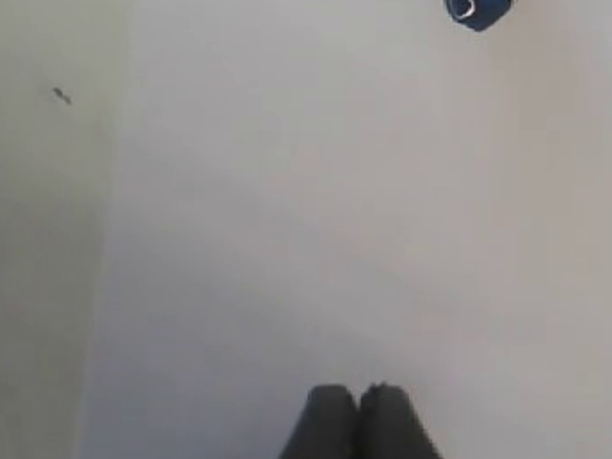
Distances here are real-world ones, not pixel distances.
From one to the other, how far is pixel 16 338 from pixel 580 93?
11.8cm

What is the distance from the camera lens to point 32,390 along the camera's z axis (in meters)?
0.117

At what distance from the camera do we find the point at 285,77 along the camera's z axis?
5.81 inches

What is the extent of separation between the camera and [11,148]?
125mm

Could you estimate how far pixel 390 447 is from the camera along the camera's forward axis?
3.80 inches

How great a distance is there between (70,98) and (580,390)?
0.318 feet

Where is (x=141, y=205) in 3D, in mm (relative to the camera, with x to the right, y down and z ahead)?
(-24, -4, 130)

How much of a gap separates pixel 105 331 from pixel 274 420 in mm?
27

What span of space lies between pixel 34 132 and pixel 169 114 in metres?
0.020

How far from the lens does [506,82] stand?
6.61 inches

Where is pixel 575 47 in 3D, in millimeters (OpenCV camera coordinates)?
(56, -38, 179)

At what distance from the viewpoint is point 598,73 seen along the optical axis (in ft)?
0.589

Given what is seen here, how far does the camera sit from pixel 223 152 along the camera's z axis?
139mm

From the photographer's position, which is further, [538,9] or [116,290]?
[538,9]

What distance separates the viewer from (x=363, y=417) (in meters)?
0.106

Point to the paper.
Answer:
(490, 278)

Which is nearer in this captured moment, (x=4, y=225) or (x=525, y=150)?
(x=4, y=225)
